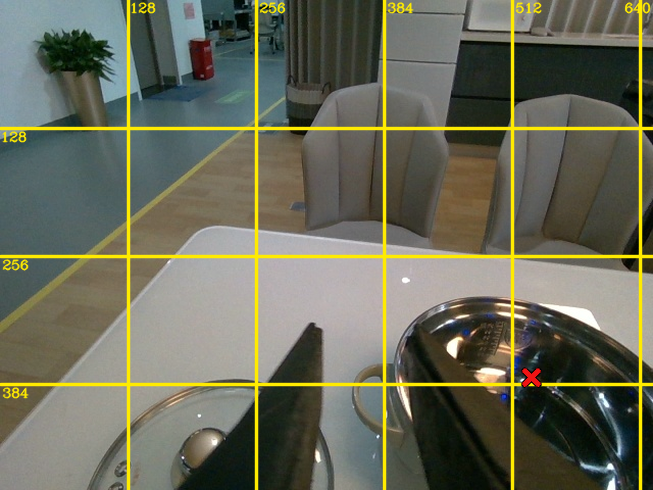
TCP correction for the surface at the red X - 20.7 cm right, 25.7 cm down
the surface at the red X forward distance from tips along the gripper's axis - 22.5 cm
